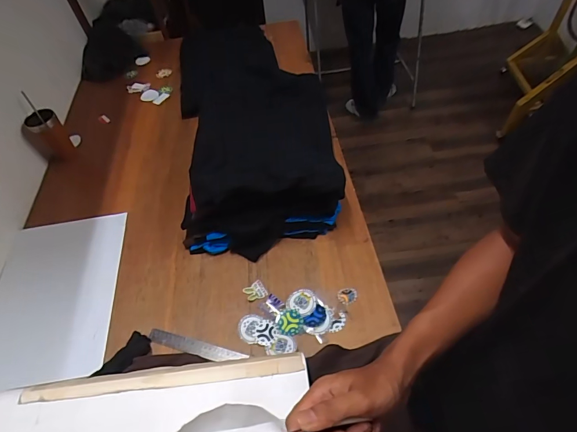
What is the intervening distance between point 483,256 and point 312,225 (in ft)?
1.519

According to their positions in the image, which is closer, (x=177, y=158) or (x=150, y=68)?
(x=177, y=158)

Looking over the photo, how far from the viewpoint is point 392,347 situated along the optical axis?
0.399 m

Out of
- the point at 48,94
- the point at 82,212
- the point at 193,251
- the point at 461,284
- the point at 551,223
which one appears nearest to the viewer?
the point at 551,223

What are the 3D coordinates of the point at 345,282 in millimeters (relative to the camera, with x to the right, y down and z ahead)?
(127, 149, 812)

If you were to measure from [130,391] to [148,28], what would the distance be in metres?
1.484

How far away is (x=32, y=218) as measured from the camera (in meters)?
0.996

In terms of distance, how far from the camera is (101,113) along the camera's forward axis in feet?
4.025

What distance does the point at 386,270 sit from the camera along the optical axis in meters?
1.646

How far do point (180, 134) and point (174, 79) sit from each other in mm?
311

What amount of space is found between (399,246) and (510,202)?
4.607 ft

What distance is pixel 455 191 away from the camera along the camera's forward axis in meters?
1.963

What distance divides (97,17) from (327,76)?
1.388 metres

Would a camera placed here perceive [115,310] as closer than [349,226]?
Yes

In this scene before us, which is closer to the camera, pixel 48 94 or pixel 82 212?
pixel 82 212

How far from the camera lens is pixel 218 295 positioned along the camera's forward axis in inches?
31.99

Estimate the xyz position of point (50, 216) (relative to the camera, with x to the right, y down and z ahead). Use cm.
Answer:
(-68.3, 0.3, 103.3)

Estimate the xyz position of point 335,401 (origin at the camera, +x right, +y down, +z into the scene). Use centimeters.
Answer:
(4.4, 17.4, 34.3)

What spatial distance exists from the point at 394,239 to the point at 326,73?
4.110 feet

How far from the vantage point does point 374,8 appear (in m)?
1.938

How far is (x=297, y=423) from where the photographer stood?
32.7cm

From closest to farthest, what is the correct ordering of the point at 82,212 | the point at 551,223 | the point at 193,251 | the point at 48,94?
the point at 551,223 < the point at 193,251 < the point at 82,212 < the point at 48,94

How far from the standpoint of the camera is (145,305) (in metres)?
0.807
